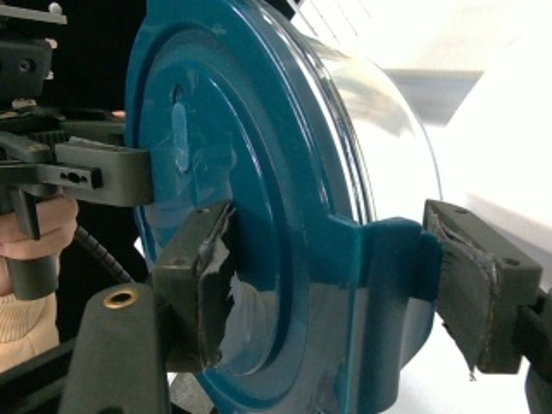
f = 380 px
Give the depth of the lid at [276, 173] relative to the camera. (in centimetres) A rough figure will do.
Maybe 8 cm.
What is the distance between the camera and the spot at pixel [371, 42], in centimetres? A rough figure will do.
The depth is 37 cm.
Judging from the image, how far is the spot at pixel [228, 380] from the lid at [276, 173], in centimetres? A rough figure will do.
Looks like 10 cm.
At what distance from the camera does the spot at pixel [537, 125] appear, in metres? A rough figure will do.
Estimated at 0.17 m.
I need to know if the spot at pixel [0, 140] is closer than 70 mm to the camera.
No.
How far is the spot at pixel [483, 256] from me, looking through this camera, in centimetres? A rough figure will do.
I'd estimate 7 cm.
